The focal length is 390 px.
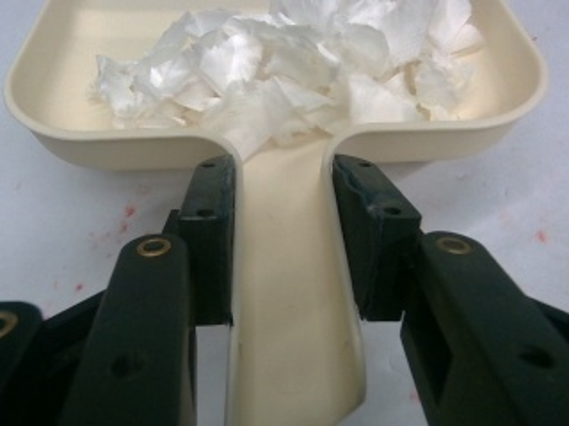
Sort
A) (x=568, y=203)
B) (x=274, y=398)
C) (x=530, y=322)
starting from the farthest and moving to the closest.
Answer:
(x=568, y=203) → (x=274, y=398) → (x=530, y=322)

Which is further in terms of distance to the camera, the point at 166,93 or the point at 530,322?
the point at 166,93

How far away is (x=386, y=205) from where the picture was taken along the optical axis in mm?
72

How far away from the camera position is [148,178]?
15.3 centimetres

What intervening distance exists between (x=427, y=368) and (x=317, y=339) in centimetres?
2.9

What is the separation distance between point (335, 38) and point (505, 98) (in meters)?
0.053

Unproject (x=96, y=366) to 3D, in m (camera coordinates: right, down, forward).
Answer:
(-0.022, 0.018, 0.044)

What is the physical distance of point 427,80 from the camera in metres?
0.116

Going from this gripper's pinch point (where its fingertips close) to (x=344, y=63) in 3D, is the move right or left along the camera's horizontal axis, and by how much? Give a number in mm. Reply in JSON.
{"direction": "right", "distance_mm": 18}

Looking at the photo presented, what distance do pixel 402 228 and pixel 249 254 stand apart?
3.9 centimetres

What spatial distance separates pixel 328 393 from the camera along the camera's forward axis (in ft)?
0.275

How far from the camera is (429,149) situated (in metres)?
0.104

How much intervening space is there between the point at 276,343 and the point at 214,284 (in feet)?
0.079

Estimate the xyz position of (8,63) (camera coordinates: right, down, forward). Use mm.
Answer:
(-126, -69, 168)

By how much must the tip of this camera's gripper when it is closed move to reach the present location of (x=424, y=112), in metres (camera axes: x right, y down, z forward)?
(0.041, -0.025, 0.006)

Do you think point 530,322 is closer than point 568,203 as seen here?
Yes

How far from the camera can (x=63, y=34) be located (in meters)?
0.127

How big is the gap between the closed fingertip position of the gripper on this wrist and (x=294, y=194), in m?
0.008

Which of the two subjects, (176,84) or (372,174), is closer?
(372,174)

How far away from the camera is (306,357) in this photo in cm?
8.7

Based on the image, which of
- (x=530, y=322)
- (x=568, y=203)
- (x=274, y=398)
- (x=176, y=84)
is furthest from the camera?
(x=568, y=203)

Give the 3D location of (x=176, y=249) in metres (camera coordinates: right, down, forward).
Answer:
(-0.019, 0.006, 0.066)

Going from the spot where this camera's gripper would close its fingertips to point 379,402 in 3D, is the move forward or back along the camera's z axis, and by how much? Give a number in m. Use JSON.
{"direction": "forward", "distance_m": 0.023}

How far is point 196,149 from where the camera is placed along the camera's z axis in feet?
0.321

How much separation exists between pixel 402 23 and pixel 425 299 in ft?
0.294

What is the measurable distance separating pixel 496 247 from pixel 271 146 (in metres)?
0.096

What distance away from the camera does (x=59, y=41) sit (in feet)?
0.411
